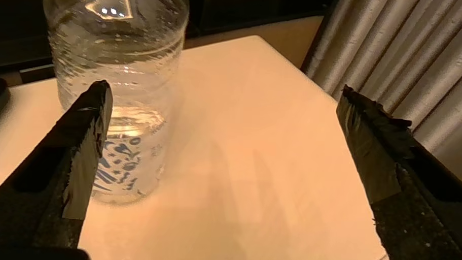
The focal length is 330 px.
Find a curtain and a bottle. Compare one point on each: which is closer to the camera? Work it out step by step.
Curtain: at (427, 20), depth ≈ 57.1 cm
Bottle: at (118, 55), depth ≈ 14.5 cm
Depths: 14.5 < 57.1
Closer: bottle
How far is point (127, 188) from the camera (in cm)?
21.2
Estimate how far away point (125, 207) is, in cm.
23.4
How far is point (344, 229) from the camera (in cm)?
24.9
